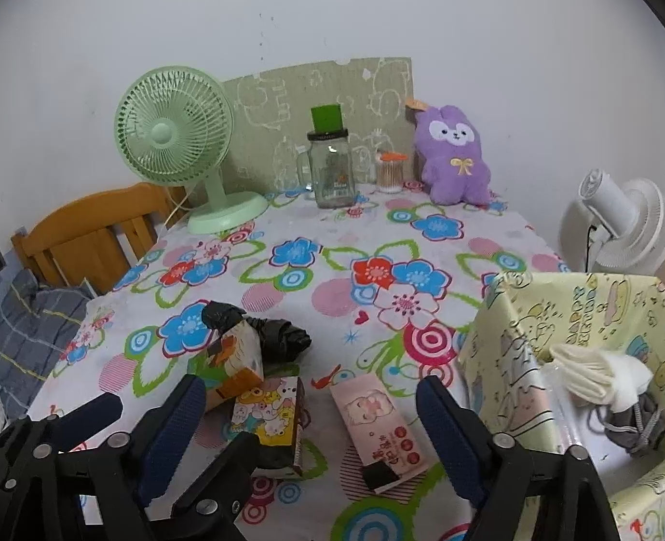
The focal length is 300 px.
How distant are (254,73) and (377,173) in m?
0.337

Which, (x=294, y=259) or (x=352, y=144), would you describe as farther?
(x=352, y=144)

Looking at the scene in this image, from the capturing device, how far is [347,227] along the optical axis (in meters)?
0.463

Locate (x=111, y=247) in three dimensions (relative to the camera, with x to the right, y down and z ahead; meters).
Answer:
(-0.664, -0.088, 0.720)

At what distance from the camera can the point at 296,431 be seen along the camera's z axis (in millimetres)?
174

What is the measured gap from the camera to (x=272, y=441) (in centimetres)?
16.5

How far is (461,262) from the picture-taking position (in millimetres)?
349

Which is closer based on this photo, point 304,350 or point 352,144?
point 304,350

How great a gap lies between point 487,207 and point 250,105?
20.36 inches

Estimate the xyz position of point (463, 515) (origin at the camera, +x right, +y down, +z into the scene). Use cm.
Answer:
(8.7, 14.9, 12.5)

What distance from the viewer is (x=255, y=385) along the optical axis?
0.203 metres

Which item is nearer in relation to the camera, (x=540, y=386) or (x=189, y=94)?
(x=540, y=386)

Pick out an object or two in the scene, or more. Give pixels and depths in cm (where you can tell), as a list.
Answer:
- yellow cartoon-bear tissue pack (269, 411): 18.7 cm
- crumpled black plastic bag (275, 334): 23.8 cm
- mint-green desk fan (178, 145): 38.9 cm
- pale yellow cartoon-printed storage box (554, 334): 17.3 cm
- clear glass mason jar (332, 171)
- tilted green-and-orange tissue pack (236, 359): 19.7 cm

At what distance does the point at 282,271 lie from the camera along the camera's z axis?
0.377 metres

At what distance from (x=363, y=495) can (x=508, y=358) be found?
0.400 feet

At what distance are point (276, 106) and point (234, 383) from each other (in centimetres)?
56.5

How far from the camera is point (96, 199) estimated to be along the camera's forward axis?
62.7 cm

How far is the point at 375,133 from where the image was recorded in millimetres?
582
